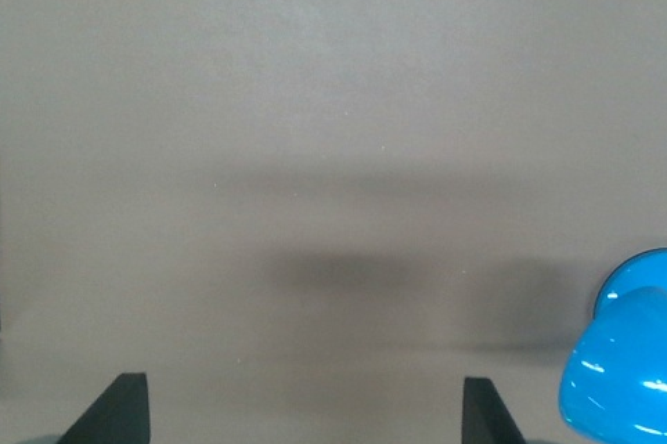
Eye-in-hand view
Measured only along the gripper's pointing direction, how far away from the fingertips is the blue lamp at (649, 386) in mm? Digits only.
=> 141
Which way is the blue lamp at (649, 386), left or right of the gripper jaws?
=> right
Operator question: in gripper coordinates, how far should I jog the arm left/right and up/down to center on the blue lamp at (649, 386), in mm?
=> right: 191, then down: 71
